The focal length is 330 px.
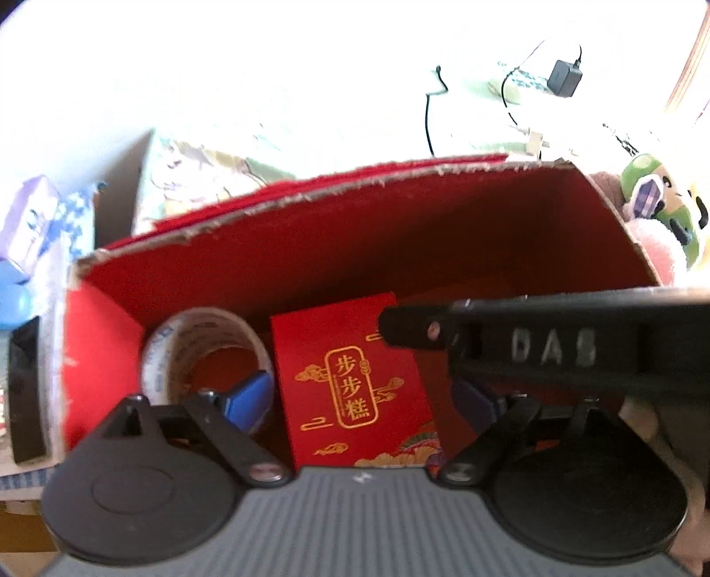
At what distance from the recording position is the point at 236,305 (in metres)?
0.189

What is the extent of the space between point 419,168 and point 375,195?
0.025 m

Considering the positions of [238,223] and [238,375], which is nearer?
[238,223]

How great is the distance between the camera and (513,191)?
17.5 centimetres

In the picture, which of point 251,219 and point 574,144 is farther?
point 574,144

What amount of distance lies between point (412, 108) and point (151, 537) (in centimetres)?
48.5

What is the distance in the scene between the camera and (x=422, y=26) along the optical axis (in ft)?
1.359

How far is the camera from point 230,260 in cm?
15.4

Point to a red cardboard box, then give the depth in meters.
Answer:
[399, 231], 0.178 meters

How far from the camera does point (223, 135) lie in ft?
1.181

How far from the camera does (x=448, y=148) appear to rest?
1.189 feet

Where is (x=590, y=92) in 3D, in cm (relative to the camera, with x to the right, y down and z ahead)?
(62.1, -55.6, 62.3)

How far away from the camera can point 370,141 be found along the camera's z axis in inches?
14.15

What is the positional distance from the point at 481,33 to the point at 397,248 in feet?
1.848

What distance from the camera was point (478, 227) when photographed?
0.648 ft

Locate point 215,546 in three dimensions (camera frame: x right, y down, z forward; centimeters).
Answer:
(-2.4, 4.0, 3.7)

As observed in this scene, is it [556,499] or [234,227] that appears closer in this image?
[556,499]

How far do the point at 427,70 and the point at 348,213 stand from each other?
19.63 inches
